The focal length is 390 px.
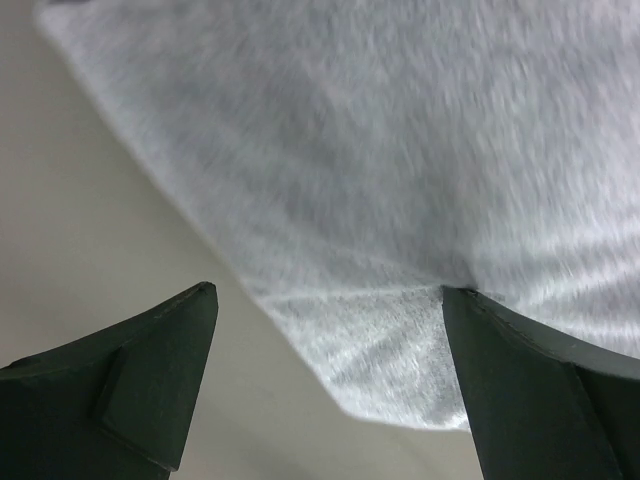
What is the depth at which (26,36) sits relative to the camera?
0.400 ft

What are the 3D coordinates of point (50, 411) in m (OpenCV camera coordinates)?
(-0.044, 0.028, 0.063)

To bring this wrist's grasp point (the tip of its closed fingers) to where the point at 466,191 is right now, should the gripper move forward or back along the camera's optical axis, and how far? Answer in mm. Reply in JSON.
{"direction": "back", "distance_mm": 26}

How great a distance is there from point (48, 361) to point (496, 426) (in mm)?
104

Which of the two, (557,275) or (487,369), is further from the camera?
(557,275)

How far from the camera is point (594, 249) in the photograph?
128 millimetres

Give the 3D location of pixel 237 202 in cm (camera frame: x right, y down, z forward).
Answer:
(-3.2, -1.4, 14.4)

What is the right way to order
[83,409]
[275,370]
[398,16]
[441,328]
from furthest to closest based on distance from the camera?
[275,370] > [441,328] > [398,16] > [83,409]

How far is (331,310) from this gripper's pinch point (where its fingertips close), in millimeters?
16

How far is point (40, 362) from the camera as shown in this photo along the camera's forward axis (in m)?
0.074

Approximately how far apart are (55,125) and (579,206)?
18.2 cm

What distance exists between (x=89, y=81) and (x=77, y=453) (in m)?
0.114

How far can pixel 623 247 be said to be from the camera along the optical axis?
127mm

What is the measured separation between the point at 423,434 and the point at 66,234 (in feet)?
0.743

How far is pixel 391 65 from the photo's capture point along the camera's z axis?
4.30 inches

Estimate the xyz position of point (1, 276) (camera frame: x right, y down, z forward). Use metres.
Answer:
(-0.162, 0.018, 0.194)

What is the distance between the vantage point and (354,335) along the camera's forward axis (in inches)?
6.61

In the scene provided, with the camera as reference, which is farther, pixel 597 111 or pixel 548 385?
pixel 597 111

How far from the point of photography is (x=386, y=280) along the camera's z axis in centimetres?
14.7

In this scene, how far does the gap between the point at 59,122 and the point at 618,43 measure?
0.174 m

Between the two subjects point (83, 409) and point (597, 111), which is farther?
point (597, 111)

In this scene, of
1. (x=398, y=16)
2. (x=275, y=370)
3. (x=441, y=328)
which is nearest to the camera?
(x=398, y=16)

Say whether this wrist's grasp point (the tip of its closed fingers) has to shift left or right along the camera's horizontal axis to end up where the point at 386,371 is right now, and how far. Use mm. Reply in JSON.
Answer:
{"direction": "right", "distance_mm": 27}

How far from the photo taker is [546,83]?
10.7 cm

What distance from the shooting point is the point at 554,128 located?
4.44 inches

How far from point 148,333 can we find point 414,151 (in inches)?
3.58

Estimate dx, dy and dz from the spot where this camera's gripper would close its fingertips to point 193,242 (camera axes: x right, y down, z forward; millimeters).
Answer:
(-57, -18, 17)
